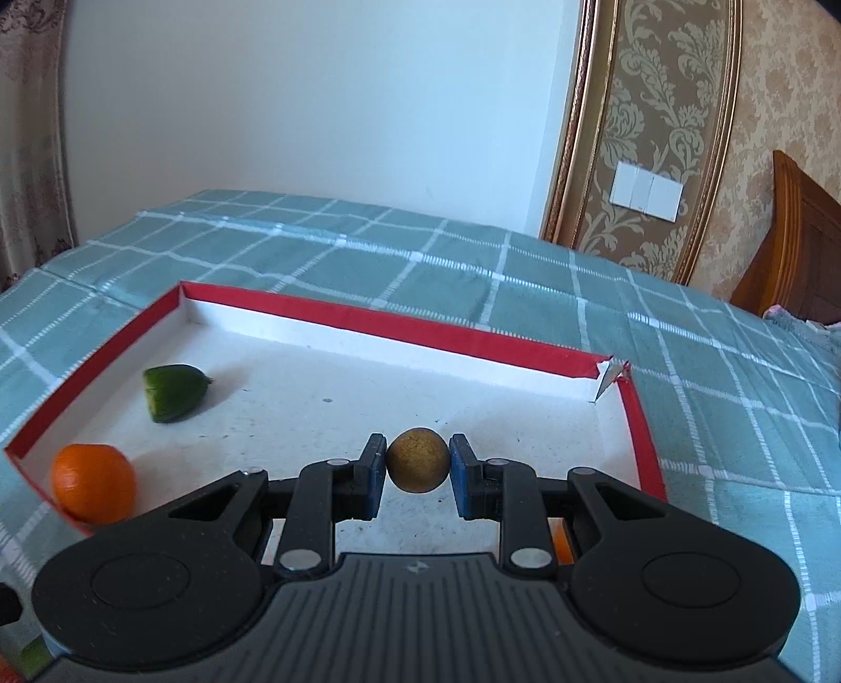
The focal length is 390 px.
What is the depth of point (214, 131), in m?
0.68
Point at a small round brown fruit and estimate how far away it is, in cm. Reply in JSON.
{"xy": [418, 469], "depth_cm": 11.8}
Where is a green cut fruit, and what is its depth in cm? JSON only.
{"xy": [174, 392], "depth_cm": 18.4}
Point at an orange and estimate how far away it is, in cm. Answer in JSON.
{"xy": [93, 486], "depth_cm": 11.4}
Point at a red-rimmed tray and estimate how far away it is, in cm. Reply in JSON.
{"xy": [368, 316], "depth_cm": 24.9}
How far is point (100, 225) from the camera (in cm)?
77.2
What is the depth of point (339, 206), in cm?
55.3
